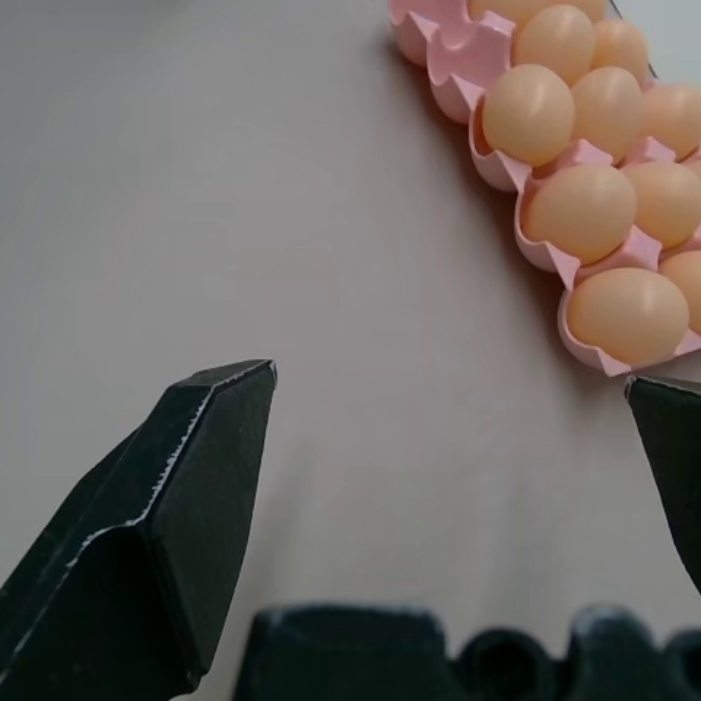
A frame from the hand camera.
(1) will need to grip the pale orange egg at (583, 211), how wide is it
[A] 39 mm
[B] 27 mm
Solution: A
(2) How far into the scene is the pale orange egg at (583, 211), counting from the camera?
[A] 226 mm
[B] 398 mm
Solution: A
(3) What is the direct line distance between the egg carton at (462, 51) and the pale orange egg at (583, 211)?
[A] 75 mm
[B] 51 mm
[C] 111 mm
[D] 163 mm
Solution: C
